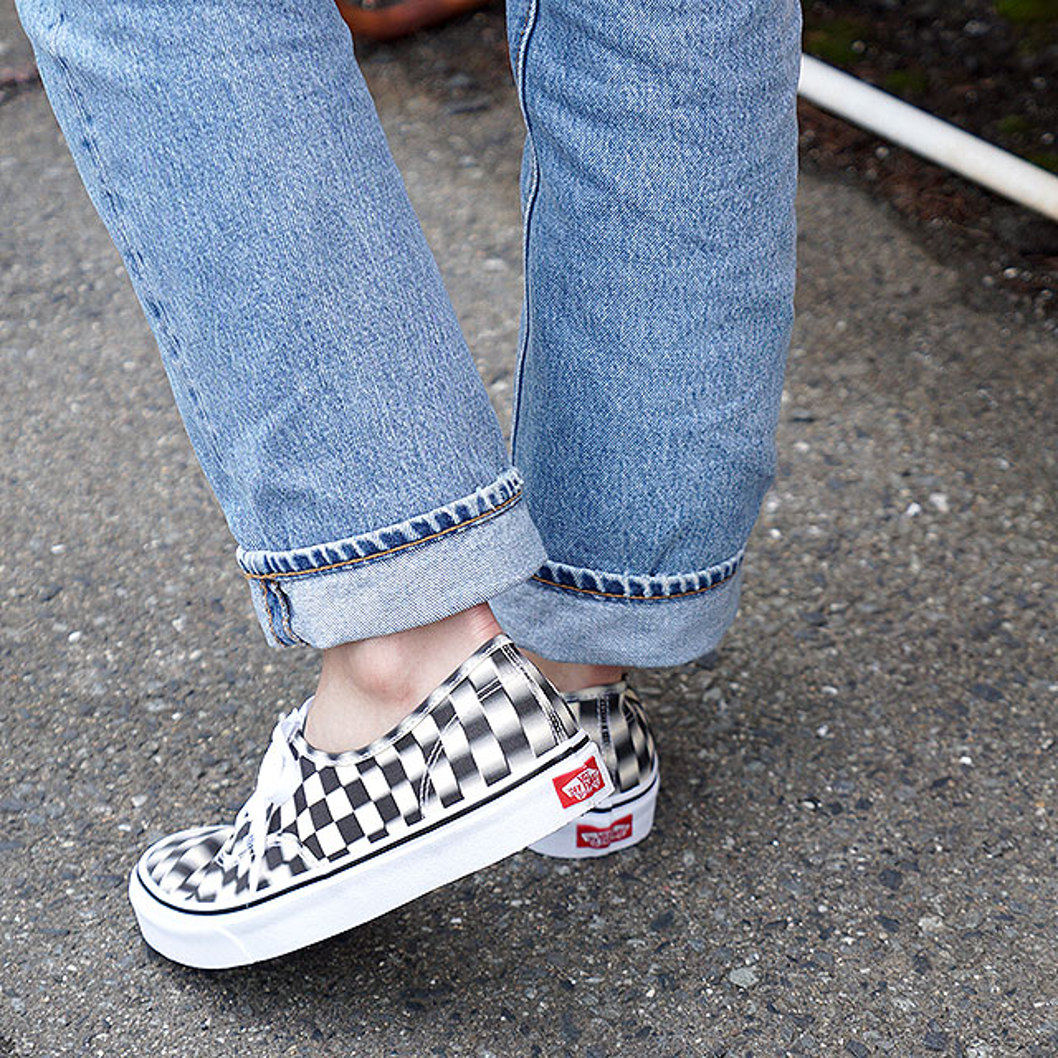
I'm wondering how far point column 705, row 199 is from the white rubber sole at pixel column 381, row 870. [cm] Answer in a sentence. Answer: My estimate is 39.9 cm.
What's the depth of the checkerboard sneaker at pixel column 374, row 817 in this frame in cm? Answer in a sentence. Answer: It's roughly 107.1 cm from the lens.
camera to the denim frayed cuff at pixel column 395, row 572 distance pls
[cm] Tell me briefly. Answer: 100.9 cm.
